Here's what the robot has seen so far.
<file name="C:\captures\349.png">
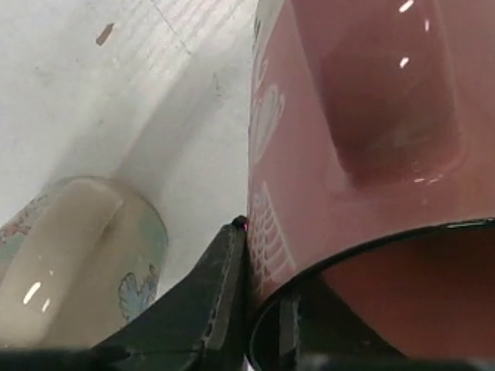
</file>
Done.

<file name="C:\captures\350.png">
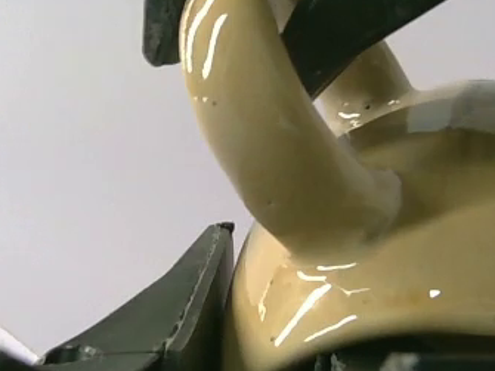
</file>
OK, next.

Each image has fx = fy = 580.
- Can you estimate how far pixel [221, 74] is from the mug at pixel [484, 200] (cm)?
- 4.0 centimetres.
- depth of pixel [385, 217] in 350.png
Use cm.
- 8.1 centimetres.
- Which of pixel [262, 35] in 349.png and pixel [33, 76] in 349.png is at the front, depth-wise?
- Pixel [262, 35] in 349.png.
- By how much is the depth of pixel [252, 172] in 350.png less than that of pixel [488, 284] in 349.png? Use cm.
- 7.6 centimetres.
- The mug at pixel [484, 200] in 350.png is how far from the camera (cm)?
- 7.9 centimetres.
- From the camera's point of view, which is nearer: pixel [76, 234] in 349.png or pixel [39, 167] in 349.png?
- Pixel [76, 234] in 349.png.
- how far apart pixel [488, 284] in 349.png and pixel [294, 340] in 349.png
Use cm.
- 9.4 centimetres.
